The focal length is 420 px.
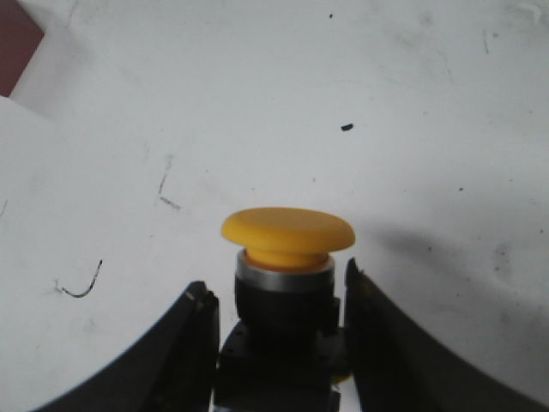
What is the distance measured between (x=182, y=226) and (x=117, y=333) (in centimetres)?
8.2

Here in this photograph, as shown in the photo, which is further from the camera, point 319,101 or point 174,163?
point 174,163

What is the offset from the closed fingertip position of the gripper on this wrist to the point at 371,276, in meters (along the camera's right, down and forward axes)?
(0.045, 0.007, 0.086)

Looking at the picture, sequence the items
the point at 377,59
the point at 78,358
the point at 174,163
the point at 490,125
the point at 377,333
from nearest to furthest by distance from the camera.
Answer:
the point at 377,333 → the point at 490,125 → the point at 377,59 → the point at 174,163 → the point at 78,358

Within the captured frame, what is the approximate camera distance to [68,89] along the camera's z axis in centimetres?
30.7

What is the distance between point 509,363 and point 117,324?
217 mm

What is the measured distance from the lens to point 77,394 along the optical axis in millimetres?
67

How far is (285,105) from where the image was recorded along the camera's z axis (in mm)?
230

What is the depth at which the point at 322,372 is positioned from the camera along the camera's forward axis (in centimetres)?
10.1

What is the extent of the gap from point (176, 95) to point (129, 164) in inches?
2.16

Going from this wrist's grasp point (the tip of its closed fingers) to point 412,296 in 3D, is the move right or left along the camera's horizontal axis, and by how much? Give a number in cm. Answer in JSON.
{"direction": "right", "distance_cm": 6.1}

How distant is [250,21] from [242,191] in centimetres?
9.9

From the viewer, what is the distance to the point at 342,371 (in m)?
0.11

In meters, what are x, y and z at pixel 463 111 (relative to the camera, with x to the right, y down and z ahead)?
(0.086, -0.038, 0.191)

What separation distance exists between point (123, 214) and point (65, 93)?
106 millimetres

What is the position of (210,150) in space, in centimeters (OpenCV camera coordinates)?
(-3.6, -2.7, 24.9)

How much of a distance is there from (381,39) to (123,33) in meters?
0.17

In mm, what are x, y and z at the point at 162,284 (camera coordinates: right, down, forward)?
(-66, 53, 256)

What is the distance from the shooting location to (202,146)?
0.25m

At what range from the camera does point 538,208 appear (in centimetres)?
17.5

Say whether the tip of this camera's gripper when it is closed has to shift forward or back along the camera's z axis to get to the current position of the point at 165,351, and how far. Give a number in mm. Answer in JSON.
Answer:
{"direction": "back", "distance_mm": 37}

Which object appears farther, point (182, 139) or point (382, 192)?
point (182, 139)

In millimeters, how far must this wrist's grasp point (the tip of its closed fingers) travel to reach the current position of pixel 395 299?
98

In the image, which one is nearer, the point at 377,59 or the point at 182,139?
the point at 377,59

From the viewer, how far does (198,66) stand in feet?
0.85

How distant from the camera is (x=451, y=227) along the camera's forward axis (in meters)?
0.19

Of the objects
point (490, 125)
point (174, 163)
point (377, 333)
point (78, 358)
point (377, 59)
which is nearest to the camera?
point (377, 333)
